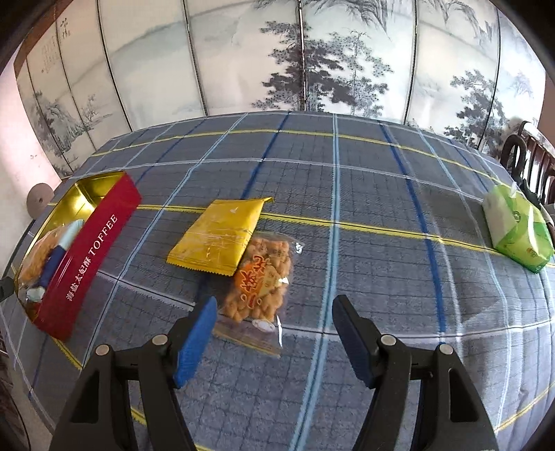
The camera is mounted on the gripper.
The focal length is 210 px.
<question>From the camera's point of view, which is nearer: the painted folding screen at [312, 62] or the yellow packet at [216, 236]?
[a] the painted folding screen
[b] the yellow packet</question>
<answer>b</answer>
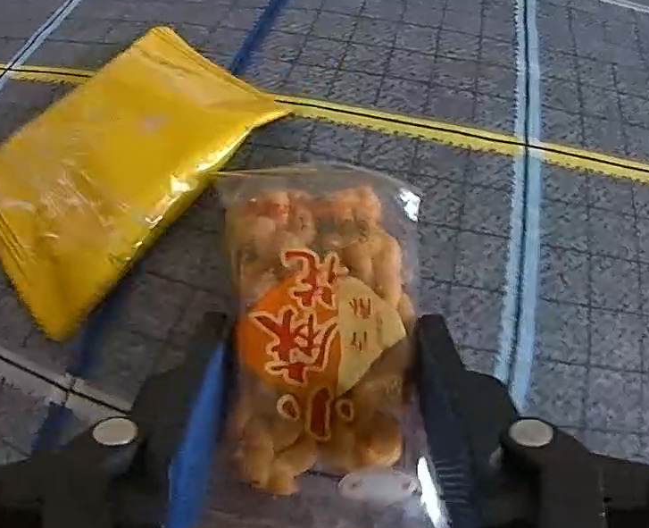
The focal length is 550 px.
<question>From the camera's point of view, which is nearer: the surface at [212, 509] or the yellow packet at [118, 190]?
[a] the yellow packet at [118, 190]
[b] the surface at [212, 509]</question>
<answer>b</answer>
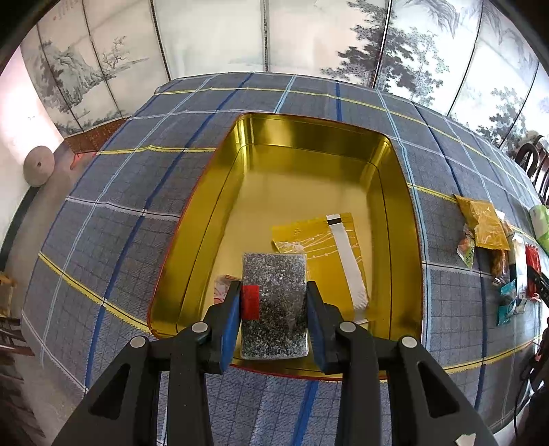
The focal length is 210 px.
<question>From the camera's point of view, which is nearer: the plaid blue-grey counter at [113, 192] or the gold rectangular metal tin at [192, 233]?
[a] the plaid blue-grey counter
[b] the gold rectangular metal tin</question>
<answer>b</answer>
